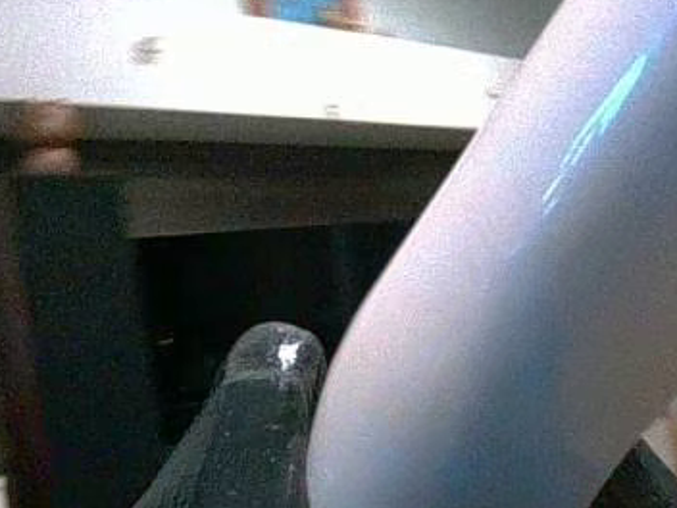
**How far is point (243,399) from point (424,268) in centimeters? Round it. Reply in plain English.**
Straight line: 2 centimetres.

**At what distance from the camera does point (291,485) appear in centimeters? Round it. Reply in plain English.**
Estimated at 6 centimetres.

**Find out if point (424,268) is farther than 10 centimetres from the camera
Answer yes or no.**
no

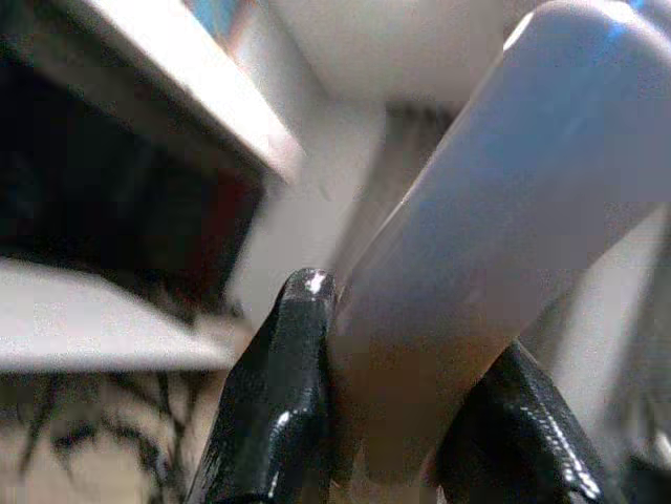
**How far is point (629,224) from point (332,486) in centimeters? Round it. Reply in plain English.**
Straight line: 6 centimetres.

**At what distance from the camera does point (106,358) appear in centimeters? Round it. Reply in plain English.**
Estimated at 81 centimetres.

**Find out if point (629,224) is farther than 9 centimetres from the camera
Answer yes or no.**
no

